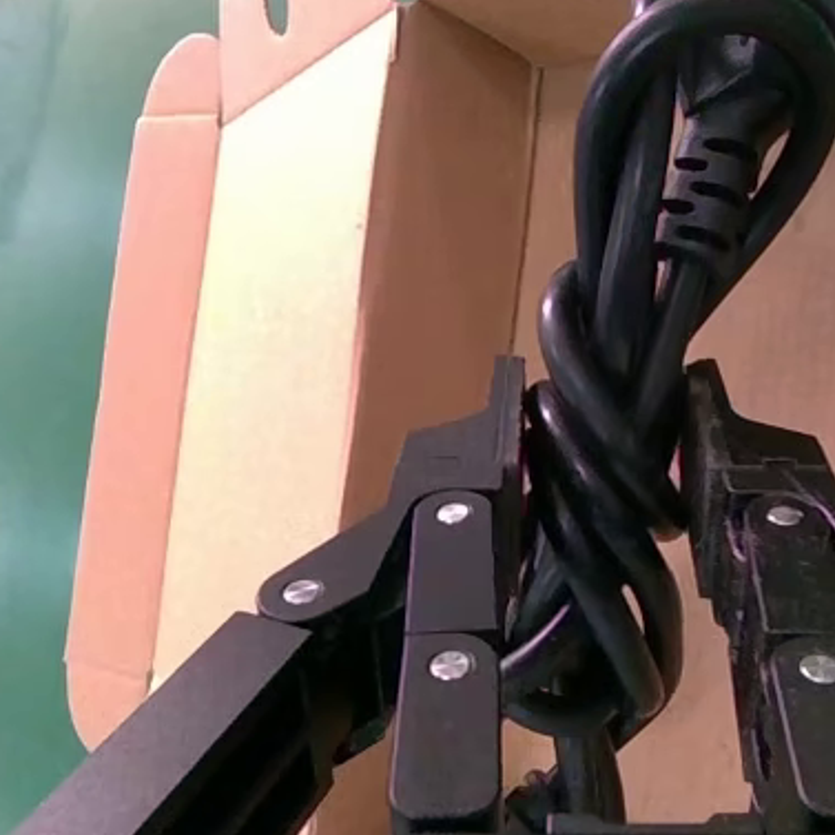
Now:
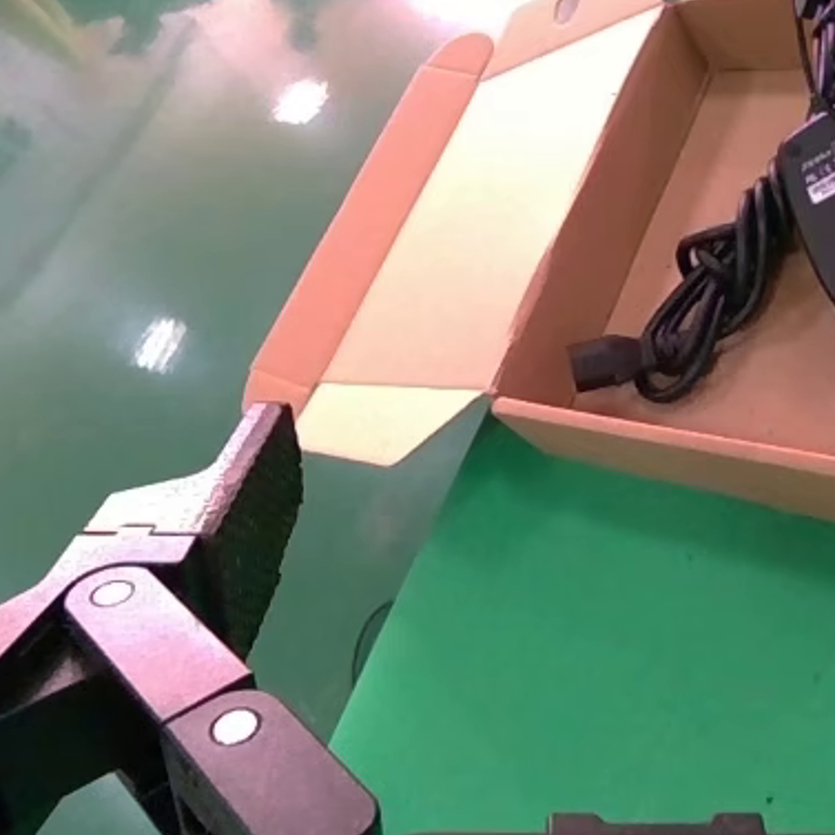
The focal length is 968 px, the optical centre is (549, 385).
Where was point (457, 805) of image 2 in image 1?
out of view
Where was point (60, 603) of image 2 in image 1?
on the gripper
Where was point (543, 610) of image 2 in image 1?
out of view
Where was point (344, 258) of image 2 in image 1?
[125, 457]
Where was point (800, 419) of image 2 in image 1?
out of view
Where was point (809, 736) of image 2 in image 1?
out of view
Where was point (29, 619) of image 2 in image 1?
on the gripper
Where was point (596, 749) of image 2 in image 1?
out of view
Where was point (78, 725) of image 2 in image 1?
on the gripper
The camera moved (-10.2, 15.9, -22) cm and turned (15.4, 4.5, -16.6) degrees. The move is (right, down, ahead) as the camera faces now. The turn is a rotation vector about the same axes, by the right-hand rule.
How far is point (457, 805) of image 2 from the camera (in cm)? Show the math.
In image 1: out of view, so can't triangulate
Depth ≈ 41.0 cm
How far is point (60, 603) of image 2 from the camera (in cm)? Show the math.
In image 1: it moves with the camera, so can't triangulate
Depth ≈ 10.7 cm
